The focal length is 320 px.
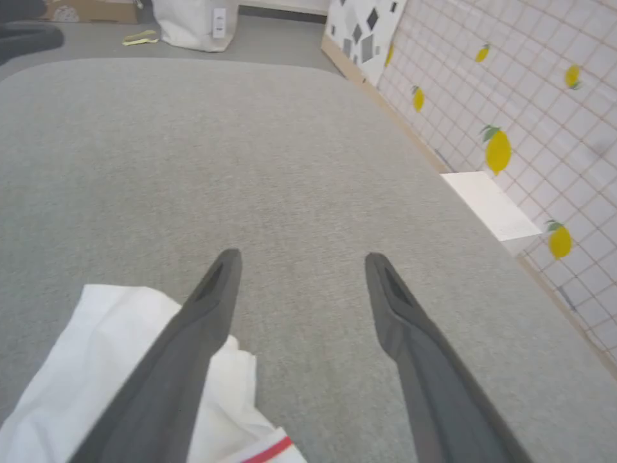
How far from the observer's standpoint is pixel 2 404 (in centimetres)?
15.2

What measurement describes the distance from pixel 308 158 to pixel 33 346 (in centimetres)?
27.3

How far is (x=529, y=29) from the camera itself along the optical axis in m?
0.710

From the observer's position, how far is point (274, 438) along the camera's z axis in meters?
0.159

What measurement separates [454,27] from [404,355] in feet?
3.528

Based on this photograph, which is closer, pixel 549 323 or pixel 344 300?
pixel 344 300

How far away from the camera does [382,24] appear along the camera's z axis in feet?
3.771

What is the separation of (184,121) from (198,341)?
0.318 metres

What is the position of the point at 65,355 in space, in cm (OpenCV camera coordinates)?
(-13.9, 7.1, 17.0)

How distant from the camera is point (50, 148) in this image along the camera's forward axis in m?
0.278

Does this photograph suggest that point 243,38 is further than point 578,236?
Yes

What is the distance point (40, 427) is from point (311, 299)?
16.5cm

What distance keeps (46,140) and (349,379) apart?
13.48 inches

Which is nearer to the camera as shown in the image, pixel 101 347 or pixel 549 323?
pixel 101 347

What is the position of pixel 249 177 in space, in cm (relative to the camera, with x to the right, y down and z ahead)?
(-5.6, -5.1, 29.5)

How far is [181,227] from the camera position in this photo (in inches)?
9.52

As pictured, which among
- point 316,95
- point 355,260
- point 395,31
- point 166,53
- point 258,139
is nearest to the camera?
point 355,260

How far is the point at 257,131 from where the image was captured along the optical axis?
0.351 meters

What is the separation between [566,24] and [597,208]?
0.381 metres

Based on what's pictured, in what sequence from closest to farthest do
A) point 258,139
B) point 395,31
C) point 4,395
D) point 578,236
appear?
point 4,395 → point 258,139 → point 578,236 → point 395,31

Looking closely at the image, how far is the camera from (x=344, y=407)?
0.181m

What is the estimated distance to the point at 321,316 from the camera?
21.6 centimetres

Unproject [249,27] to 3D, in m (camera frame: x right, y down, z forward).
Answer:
(-0.313, -1.078, 1.629)
